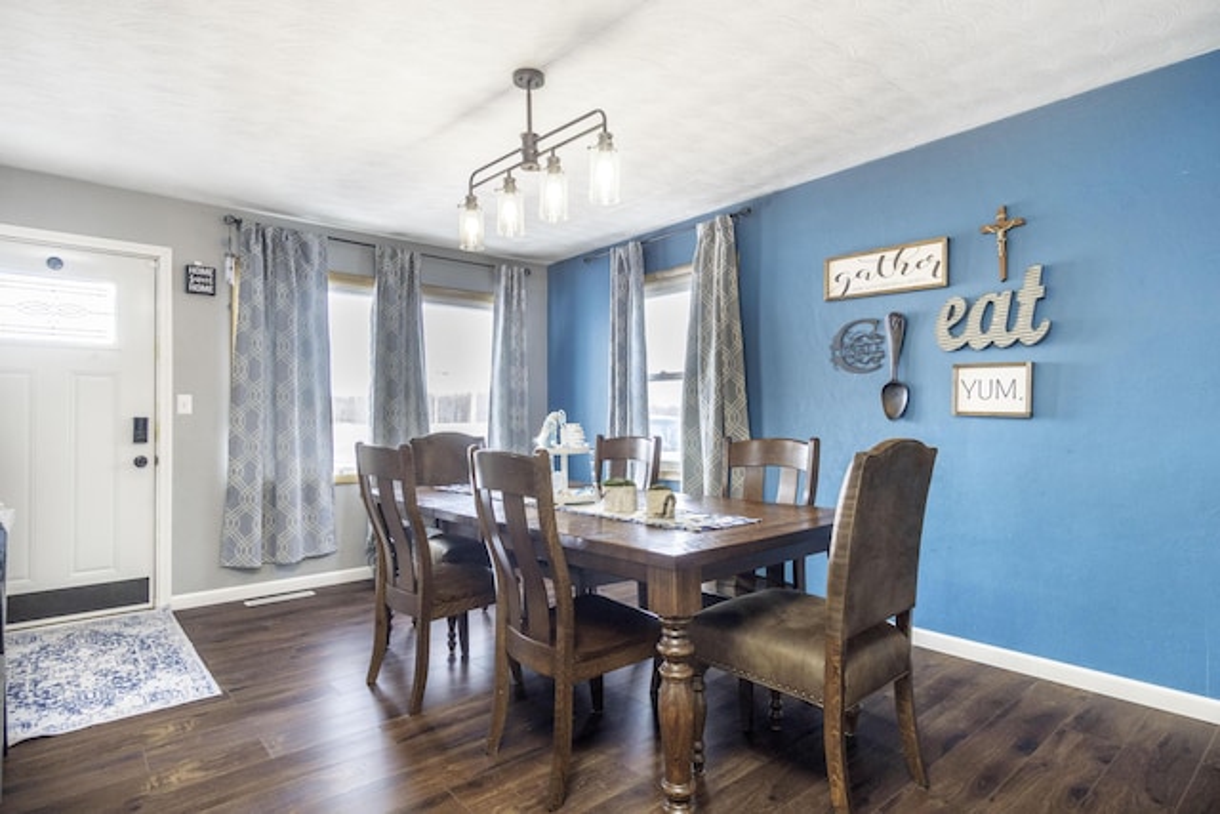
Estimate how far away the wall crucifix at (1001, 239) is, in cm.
280.3
